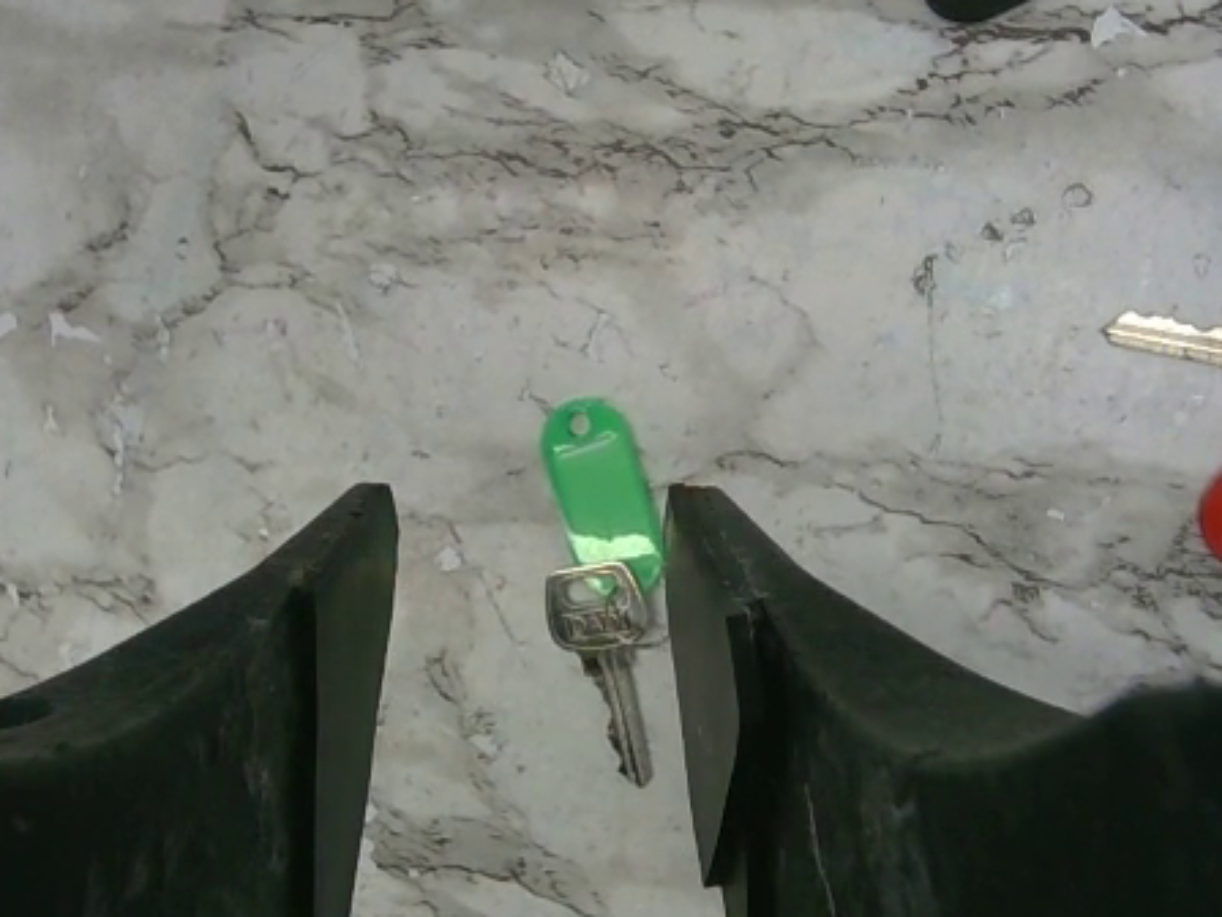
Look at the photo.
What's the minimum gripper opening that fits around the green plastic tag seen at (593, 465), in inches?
0.9

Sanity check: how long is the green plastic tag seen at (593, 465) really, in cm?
3.9

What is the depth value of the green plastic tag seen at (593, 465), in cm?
25.5

